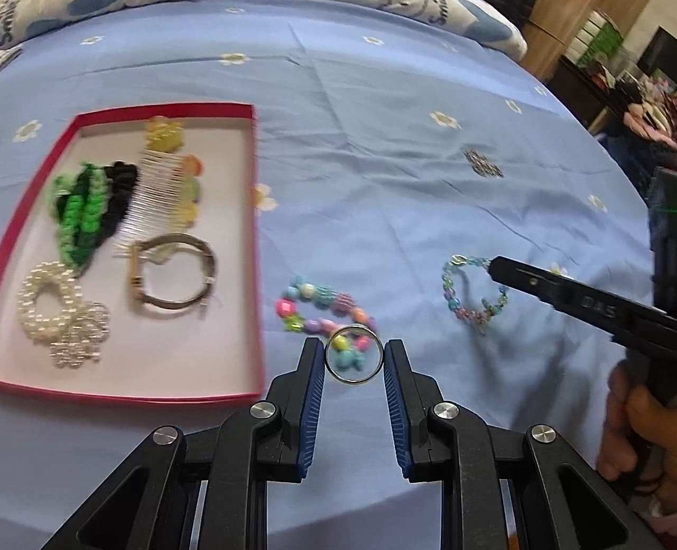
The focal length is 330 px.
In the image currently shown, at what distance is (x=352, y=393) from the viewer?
188 millimetres

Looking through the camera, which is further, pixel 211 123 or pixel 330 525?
pixel 211 123

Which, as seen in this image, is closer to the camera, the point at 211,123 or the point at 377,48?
the point at 211,123

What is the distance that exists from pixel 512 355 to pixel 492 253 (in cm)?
10.8

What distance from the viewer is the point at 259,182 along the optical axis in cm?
27.3

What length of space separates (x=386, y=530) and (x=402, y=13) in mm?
1081

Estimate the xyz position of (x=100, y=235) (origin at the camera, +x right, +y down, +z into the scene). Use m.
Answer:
(-0.177, -0.028, 0.193)

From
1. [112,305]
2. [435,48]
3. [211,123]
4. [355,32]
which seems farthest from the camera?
[435,48]

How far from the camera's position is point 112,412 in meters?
0.141

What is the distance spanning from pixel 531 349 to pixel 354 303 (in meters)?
0.157

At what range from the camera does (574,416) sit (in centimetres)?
20.1

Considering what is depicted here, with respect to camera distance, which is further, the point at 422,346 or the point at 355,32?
the point at 355,32

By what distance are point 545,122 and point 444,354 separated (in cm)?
69.5

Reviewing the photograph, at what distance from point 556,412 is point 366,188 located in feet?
0.858

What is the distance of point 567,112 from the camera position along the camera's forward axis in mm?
722

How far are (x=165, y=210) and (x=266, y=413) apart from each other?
8.11 inches

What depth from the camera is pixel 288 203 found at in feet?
0.874

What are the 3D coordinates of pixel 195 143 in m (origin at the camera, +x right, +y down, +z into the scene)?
(-0.143, -0.129, 0.284)

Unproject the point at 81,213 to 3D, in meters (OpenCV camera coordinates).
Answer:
(-0.189, -0.043, 0.180)

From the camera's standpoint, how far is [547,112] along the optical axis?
650 mm

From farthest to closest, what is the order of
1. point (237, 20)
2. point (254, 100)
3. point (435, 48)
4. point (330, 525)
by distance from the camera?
point (435, 48) → point (237, 20) → point (254, 100) → point (330, 525)

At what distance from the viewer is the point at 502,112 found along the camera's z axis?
0.534 metres

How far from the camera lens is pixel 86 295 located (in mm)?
176
